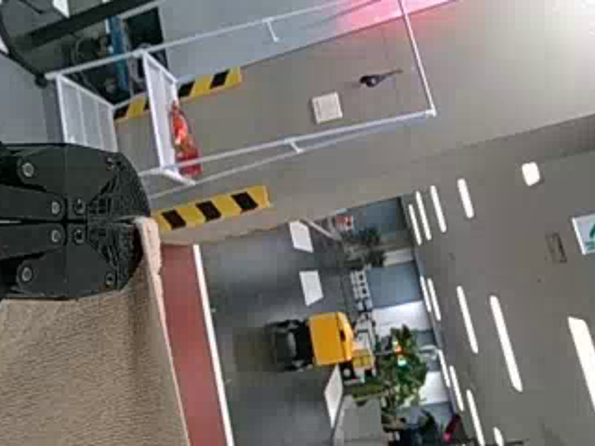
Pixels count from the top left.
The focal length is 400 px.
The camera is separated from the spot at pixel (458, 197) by 21.2 ft.
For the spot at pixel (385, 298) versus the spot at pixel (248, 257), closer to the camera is the spot at pixel (248, 257).
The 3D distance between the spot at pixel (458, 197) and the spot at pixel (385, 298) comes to 24.0 ft.
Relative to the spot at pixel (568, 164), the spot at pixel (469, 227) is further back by 10.7 ft.
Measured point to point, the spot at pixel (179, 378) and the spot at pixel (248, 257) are 6.2 ft apart.
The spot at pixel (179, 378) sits 7.5 ft from the camera.
